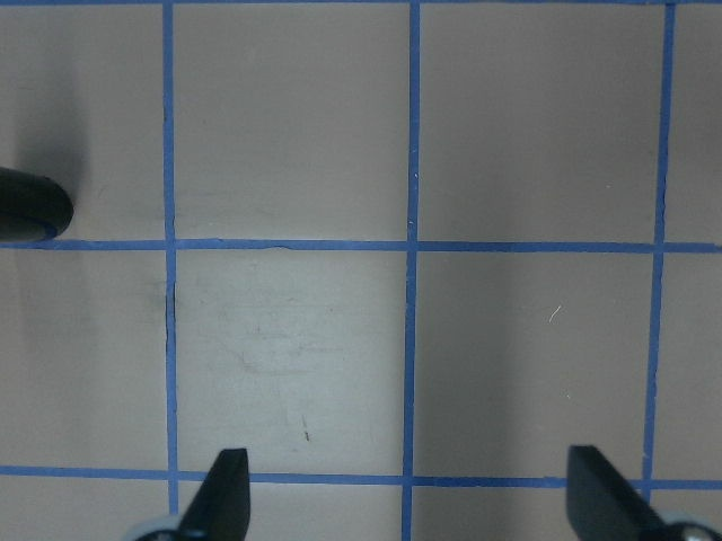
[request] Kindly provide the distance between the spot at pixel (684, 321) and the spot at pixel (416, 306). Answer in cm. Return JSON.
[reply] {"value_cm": 26.4}
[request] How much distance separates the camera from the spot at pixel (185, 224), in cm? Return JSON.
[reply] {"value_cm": 52.1}
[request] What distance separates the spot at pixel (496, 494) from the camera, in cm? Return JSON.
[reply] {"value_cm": 53.0}
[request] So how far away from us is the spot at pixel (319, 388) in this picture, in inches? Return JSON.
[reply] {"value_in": 20.8}
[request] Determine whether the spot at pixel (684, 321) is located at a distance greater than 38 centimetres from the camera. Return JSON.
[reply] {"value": true}
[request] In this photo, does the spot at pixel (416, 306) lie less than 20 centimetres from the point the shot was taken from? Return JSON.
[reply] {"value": false}
